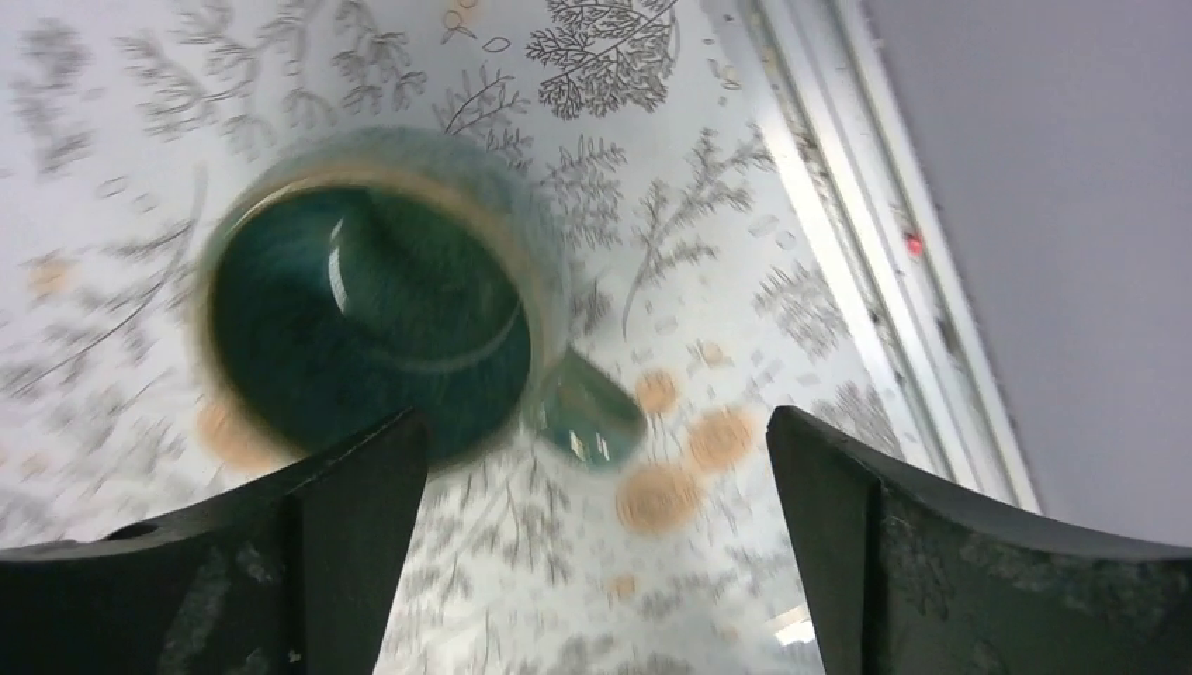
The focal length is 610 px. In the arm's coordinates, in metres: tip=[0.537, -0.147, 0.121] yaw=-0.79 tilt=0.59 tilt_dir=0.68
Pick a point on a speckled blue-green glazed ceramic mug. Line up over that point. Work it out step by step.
Speckled blue-green glazed ceramic mug: pixel (383, 305)
Spot straight below the gripper: (584, 315)
Error right in the image ~ -0.079 m
Error up in the image ~ 0.007 m
Image right, in the arm's axes = (cos(yaw), sin(yaw)) = (cos(-0.79), sin(-0.79)) = (0.704, -0.710)
Image up, in the arm's axes = (-sin(yaw), cos(yaw)) = (0.710, 0.704)
Move = error right * image right + error up * image up = -0.079 * (0.704, -0.710) + 0.007 * (0.710, 0.704) = (-0.051, 0.061) m
New position = tip + move = (0.537, -0.147) + (-0.051, 0.061) = (0.486, -0.086) m
Distance to move = sqrt((-0.051)**2 + 0.061**2) = 0.080 m
Already lined up (within 0.02 m)? 0.080 >= 0.02, so no
